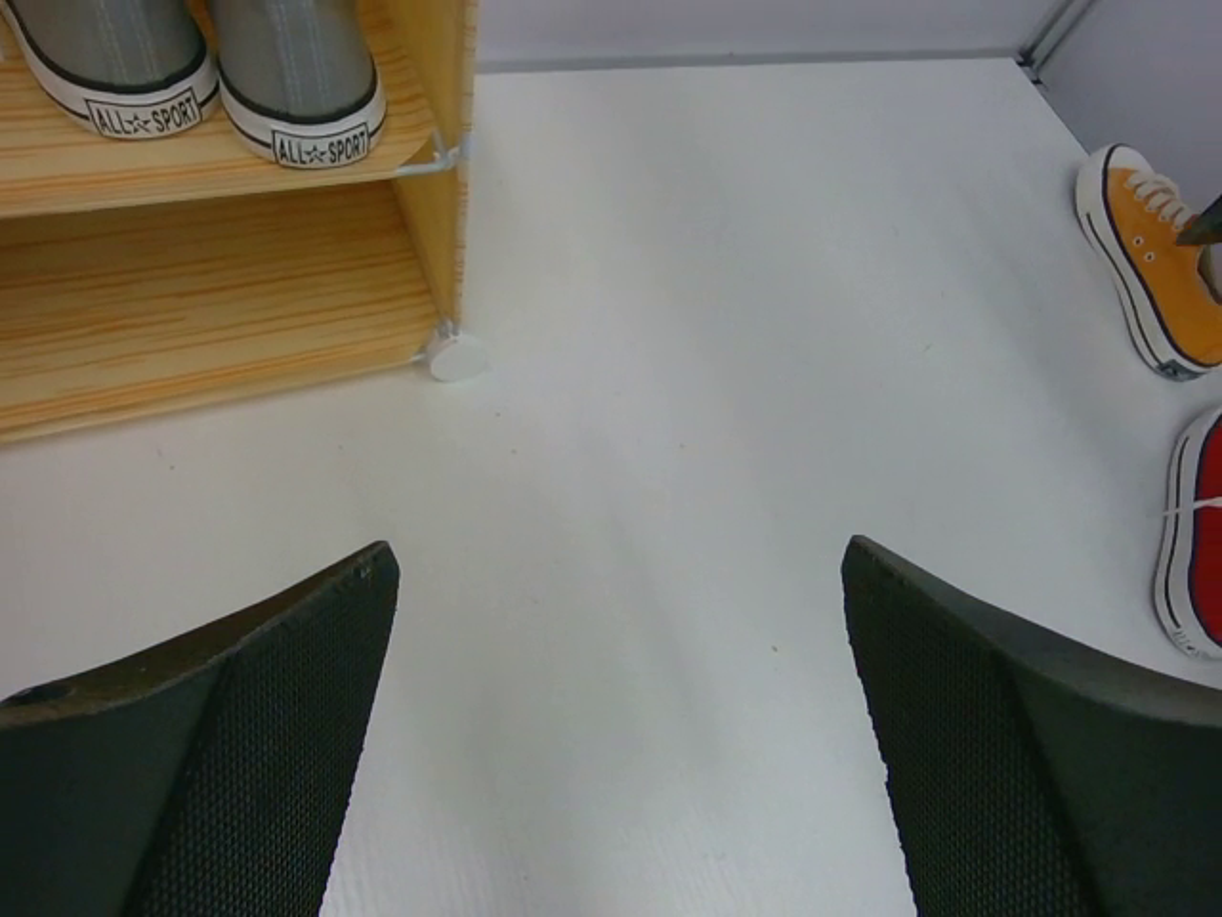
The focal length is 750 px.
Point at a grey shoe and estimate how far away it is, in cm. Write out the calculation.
Position in the image: (302, 96)
Endpoints: (222, 84), (380, 84)
Size in pixels = 380 - 222 = 158 px
Physical size ≈ 6.2 cm
Depth = focal length · physical size / size in pixels = 750 · 6.2 / 158 = 29.4 cm
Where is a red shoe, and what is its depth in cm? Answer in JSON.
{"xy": [1190, 558], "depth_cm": 51.1}
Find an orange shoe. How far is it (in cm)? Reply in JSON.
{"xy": [1135, 214], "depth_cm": 65.6}
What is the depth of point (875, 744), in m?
0.42
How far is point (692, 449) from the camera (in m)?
0.48
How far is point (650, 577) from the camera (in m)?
0.44
